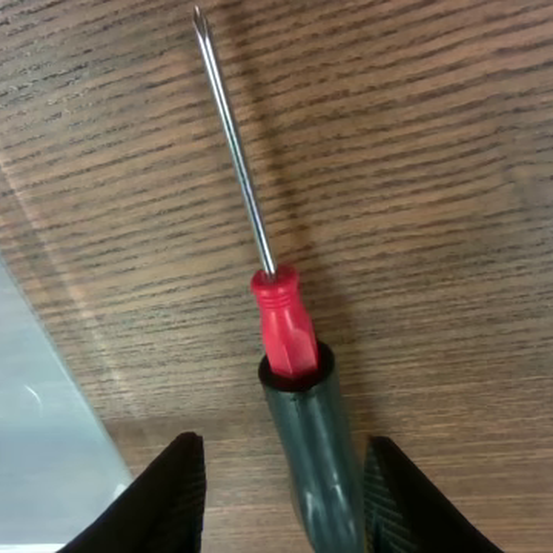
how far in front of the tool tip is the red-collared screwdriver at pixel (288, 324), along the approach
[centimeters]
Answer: That'd be 1.8 cm.
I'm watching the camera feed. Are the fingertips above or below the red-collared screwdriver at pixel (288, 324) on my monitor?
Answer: The fingertips appear below the red-collared screwdriver at pixel (288, 324) in the picture.
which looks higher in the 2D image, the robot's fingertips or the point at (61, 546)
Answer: In the 2D image, the robot's fingertips appear higher than the point at (61, 546).
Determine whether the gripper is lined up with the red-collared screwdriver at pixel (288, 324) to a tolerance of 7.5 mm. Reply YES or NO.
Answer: NO.
